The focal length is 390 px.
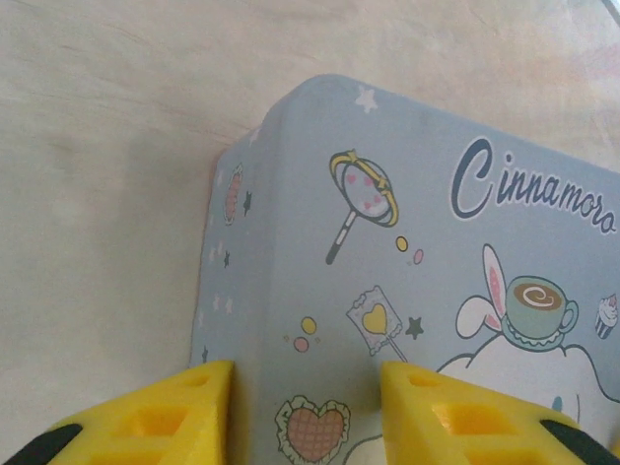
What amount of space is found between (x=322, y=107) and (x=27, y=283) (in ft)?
0.342

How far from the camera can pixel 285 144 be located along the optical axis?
0.086 meters

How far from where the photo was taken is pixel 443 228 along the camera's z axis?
0.105 metres

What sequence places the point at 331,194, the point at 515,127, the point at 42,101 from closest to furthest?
the point at 331,194, the point at 42,101, the point at 515,127

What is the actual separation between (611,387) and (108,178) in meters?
0.197

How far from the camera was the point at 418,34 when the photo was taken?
20.4 cm

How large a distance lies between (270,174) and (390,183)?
0.031 meters

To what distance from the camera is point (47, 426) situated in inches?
4.94

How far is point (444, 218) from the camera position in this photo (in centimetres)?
10.5

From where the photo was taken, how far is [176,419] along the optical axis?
0.232 ft

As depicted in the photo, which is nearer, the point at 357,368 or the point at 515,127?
the point at 357,368

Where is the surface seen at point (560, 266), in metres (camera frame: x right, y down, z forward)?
(0.083, 0.011, 0.128)

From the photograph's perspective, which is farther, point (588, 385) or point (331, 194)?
point (588, 385)

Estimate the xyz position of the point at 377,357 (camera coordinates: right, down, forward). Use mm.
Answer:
(16, 31, 95)

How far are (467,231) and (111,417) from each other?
9.6cm

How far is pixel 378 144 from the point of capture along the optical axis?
0.314 feet

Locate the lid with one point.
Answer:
(321, 275)

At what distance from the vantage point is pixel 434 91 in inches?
8.59
